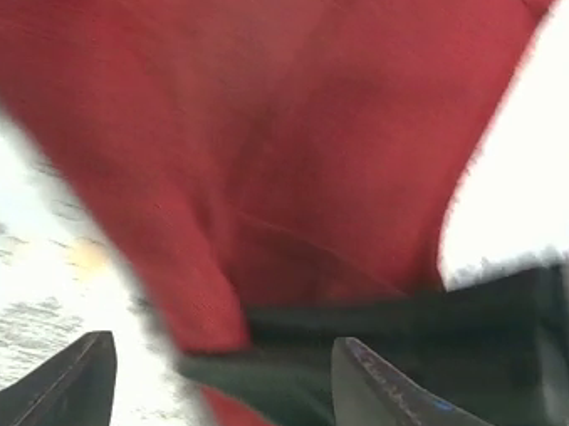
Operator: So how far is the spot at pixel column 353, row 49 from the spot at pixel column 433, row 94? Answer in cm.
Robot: About 7.6 cm apart.
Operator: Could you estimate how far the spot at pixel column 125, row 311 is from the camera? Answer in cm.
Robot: Estimated at 22.4 cm.
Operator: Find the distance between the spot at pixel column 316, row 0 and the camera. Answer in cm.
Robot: Estimated at 23.2 cm.
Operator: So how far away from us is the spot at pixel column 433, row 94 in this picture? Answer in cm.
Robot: 32.0 cm from the camera.
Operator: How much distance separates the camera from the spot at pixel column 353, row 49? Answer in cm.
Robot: The depth is 25.8 cm.
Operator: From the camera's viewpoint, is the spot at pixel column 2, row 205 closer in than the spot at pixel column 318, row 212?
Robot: Yes.
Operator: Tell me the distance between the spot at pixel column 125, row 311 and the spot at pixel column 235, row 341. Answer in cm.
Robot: About 4.1 cm.
